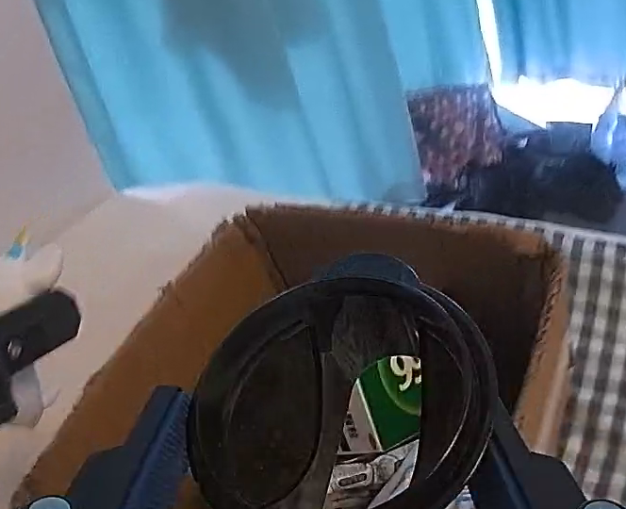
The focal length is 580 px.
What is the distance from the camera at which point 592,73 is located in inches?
72.12

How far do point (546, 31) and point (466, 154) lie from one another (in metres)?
0.675

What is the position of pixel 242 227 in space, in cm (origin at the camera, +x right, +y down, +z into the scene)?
(-4.7, -1.8, 38.7)

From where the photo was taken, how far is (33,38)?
62.9cm

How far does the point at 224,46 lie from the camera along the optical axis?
94.2 cm

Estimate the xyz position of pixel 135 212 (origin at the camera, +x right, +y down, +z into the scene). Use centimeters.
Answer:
(-22.5, -5.3, 71.1)

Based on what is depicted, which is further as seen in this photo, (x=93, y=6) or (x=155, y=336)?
(x=93, y=6)

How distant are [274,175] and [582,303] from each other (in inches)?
30.08

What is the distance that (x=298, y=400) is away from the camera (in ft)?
0.335

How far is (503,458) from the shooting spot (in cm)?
8.4

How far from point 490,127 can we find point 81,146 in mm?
1276

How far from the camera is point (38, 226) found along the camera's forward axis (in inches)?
27.15

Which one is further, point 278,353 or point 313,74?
point 313,74

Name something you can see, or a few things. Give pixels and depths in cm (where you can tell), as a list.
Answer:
- black round lidded container (342, 433)
- green packet (394, 390)
- box (550, 371): 24.2 cm

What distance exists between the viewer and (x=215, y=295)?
37.6 centimetres

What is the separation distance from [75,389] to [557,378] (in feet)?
1.366

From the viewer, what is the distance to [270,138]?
105.9 cm

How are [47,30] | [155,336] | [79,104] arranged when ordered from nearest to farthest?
[155,336]
[47,30]
[79,104]
